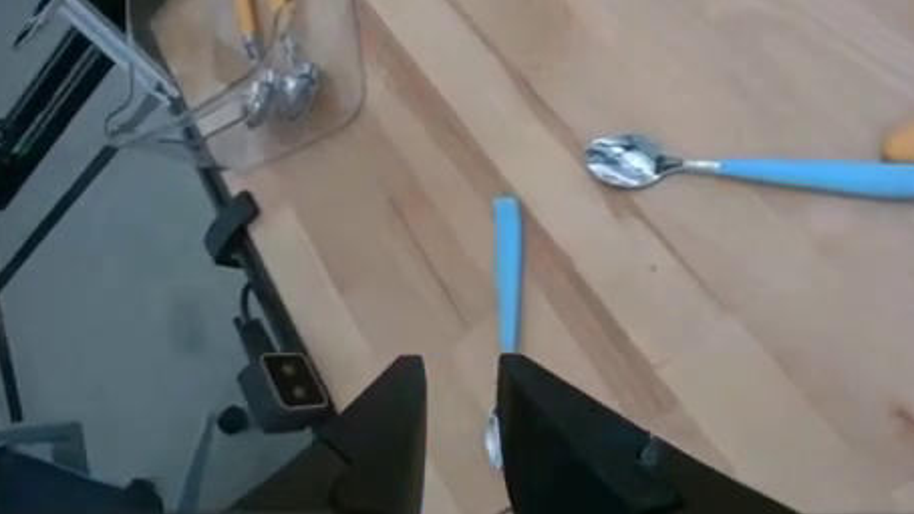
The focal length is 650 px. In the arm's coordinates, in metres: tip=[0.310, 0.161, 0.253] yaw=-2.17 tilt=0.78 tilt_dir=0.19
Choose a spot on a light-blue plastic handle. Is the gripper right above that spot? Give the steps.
Light-blue plastic handle: at (842, 176)
Where the gripper would land: (721, 377)
Error right in the picture ≈ 0.059 m
Error up in the picture ≈ 0.092 m
Picture right, in the arm's axes = (cos(yaw), sin(yaw)) = (cos(-2.17), sin(-2.17)) = (-0.564, -0.826)
Picture up, in the arm's axes = (-sin(yaw), cos(yaw)) = (0.826, -0.564)
Move = error right × picture right + error up × picture up = 0.059 × (-0.564, -0.826) + 0.092 × (0.826, -0.564) = (0.043, -0.101) m
New position = tip + move = (0.310, 0.161) + (0.043, -0.101) = (0.353, 0.060) m
Distance to move = √(0.043² + (-0.101)²) = 0.110 m
Lined up (within 0.02 m)? 0.110 ≥ 0.02, so no
